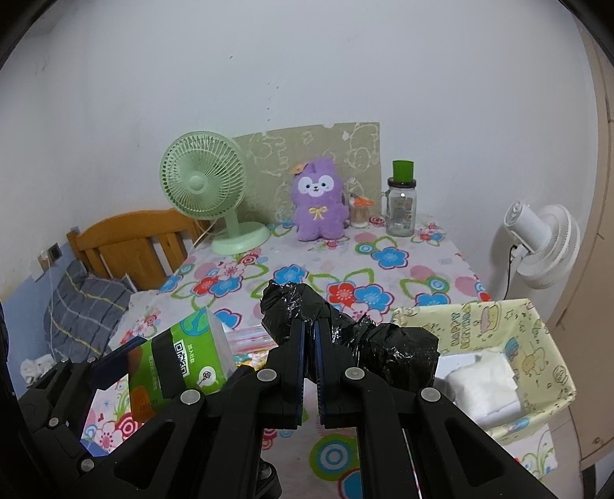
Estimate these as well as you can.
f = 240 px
**Question:** How far away from the viewer does point column 435, row 287 sit?
**Answer:** 16.0 inches

**Question:** quick check: point column 260, row 398 or point column 289, row 452 closer to cam?
**Answer:** point column 260, row 398

**Question:** Could you estimate how far point column 171, row 218 is from the camera?
**Answer:** 29.8 inches

